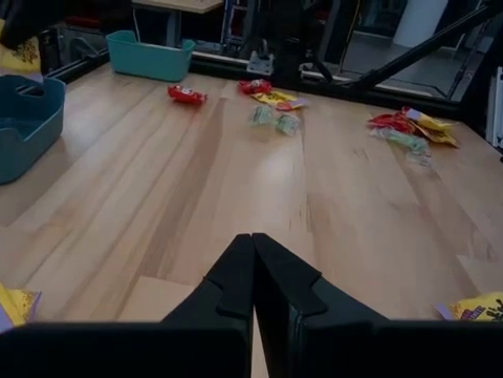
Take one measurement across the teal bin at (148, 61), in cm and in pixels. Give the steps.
Real size: about 14.7 cm
Edges: (109, 49), (190, 62)
Apparent size = sqrt((190 - 109)^2 + (62 - 49)^2) = 82 px
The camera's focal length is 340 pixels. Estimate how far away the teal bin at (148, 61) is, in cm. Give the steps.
Distance from the camera = focal length * real size / apparent size = 340 * 14.7 / 82 = 61.0 cm
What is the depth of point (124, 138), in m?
0.427
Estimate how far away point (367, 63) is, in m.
3.959
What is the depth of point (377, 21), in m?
4.239
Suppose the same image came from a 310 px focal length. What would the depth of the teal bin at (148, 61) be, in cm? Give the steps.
Distance from the camera = focal length * real size / apparent size = 310 * 14.7 / 82 = 55.6 cm
